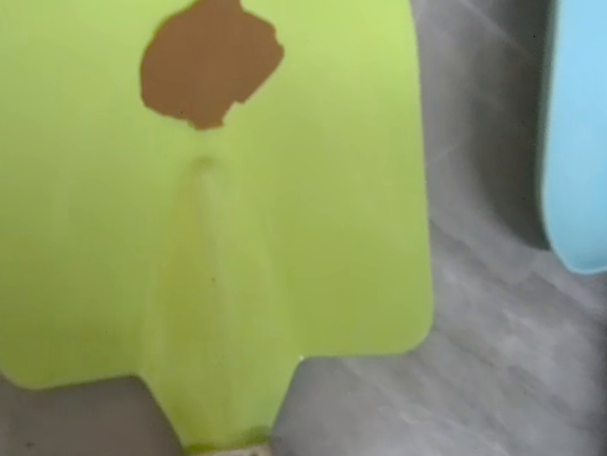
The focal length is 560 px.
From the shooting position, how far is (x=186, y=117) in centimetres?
9.6

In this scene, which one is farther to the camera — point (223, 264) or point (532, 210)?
point (532, 210)

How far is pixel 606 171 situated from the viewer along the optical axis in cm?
11.1

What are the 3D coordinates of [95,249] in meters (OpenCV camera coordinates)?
(-0.035, 0.003, 0.090)

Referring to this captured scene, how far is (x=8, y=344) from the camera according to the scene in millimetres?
86

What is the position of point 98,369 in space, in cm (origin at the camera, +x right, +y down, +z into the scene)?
(-3.4, 2.2, 8.9)

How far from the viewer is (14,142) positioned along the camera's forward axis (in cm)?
8.7

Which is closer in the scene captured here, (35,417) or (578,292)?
(35,417)

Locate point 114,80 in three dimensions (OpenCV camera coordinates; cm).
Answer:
(-3.2, -2.3, 9.2)

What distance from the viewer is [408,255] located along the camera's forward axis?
100 mm

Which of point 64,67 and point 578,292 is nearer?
point 64,67

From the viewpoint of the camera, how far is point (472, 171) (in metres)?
0.11

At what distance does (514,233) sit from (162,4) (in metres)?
0.08

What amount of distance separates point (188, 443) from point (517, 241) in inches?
2.78

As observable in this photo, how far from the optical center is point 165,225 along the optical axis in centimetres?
9.3

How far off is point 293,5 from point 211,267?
4.5cm

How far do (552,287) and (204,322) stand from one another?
6.8cm

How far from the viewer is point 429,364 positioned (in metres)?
0.11

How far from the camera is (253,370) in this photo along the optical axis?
0.09m

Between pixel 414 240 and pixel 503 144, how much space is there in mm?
28

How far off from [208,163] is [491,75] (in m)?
0.06
